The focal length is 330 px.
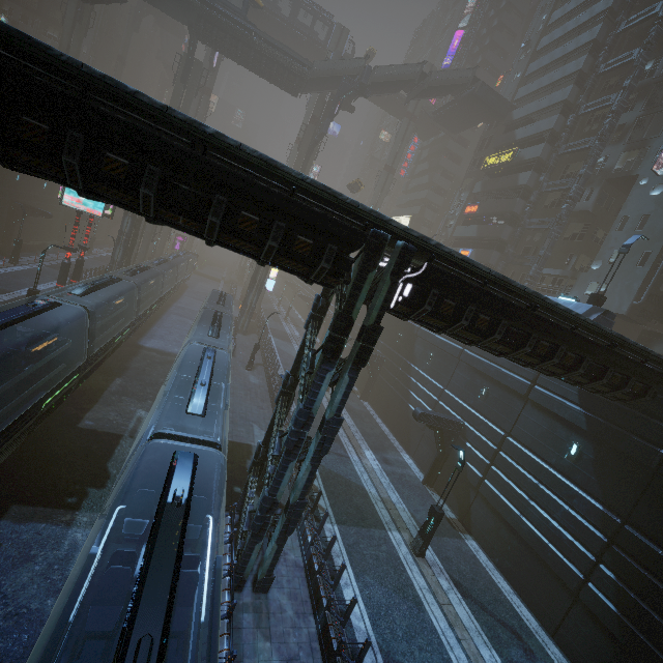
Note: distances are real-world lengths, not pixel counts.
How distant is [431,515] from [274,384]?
48.6ft

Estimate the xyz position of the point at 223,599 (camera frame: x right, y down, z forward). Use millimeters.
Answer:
(-3164, 7826, 9688)

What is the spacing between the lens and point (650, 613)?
37.6 ft

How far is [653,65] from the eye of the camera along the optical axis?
30.5 metres

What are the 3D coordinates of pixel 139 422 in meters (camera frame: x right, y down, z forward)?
(-10.75, 5.07, 18.55)

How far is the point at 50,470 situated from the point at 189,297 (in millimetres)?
39759

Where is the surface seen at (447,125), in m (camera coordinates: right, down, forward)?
(18.09, -32.20, 51.91)

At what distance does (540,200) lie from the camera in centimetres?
3738

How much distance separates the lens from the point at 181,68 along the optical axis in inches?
1500

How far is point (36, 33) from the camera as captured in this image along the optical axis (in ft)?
182

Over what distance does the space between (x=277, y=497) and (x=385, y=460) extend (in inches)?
578

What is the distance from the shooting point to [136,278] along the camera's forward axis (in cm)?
2952

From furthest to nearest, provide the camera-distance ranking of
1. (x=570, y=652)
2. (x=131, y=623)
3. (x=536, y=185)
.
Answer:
(x=536, y=185), (x=570, y=652), (x=131, y=623)

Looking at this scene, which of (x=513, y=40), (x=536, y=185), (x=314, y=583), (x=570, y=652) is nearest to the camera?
(x=314, y=583)

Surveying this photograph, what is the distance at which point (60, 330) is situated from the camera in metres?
14.6

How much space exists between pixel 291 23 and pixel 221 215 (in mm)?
60479

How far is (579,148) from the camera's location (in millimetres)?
32500

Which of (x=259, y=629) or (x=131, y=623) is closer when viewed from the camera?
(x=131, y=623)

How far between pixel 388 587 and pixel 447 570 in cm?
384

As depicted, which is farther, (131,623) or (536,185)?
(536,185)

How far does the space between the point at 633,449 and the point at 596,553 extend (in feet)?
14.6

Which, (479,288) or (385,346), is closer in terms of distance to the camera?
(479,288)

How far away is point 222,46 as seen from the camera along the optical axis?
115 feet
